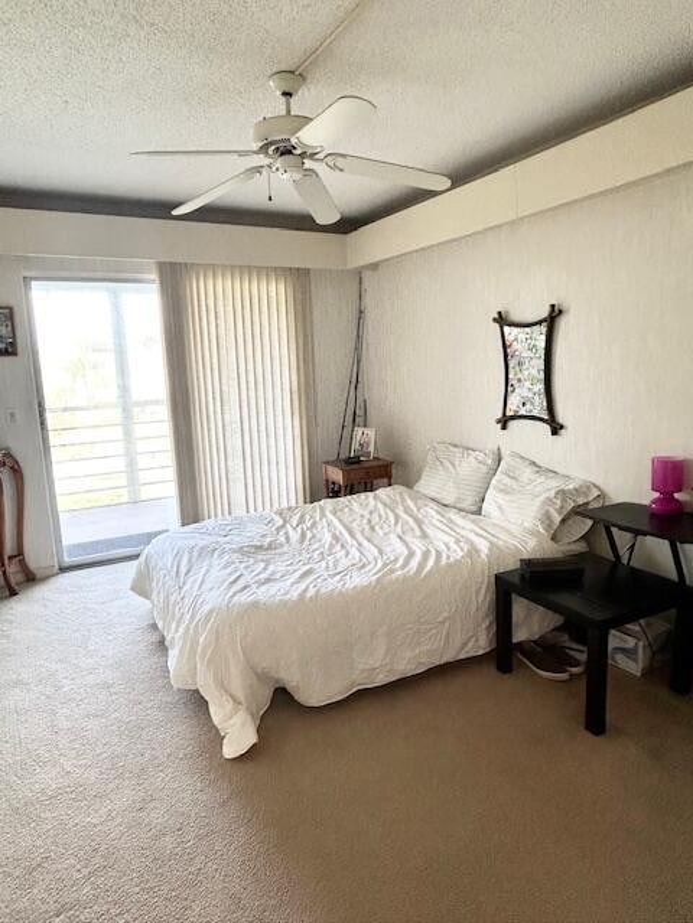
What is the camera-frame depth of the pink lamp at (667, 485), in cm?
264.8
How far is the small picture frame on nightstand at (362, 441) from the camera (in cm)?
490.2
